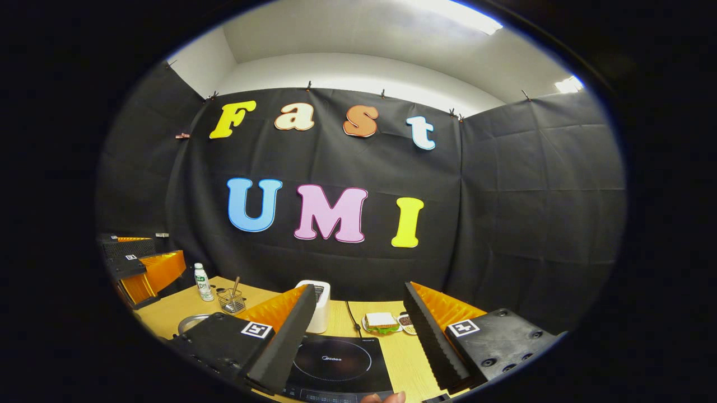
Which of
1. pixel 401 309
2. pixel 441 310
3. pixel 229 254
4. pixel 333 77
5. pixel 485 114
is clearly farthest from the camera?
pixel 333 77

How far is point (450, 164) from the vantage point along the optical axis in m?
1.048

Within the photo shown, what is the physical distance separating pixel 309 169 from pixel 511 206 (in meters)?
1.131

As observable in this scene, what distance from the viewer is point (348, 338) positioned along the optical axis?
413 millimetres

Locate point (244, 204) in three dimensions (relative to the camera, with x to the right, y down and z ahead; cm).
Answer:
(-61.1, -1.2, 83.3)

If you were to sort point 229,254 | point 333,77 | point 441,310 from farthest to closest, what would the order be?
1. point 333,77
2. point 229,254
3. point 441,310

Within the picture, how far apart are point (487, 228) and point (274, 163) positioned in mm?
1262

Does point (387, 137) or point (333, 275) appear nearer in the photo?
point (333, 275)

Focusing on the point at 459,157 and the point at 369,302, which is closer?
the point at 369,302

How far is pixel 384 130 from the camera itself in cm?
102.7

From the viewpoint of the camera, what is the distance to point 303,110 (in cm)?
95.4

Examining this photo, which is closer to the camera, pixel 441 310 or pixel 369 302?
pixel 441 310

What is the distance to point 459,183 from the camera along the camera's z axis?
104.3cm

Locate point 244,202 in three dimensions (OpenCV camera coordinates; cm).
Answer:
(-61.2, -1.9, 83.4)

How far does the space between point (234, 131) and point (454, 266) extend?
165.3 cm

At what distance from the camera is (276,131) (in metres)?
0.901

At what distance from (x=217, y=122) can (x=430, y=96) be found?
1.659 meters

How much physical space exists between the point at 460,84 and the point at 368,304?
2322 millimetres

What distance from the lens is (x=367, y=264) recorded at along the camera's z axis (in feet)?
3.029

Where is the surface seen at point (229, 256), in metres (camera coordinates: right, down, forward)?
(-0.721, 0.323, 0.788)

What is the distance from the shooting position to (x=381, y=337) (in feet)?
1.499

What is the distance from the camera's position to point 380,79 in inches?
45.30

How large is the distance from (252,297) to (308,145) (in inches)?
37.76
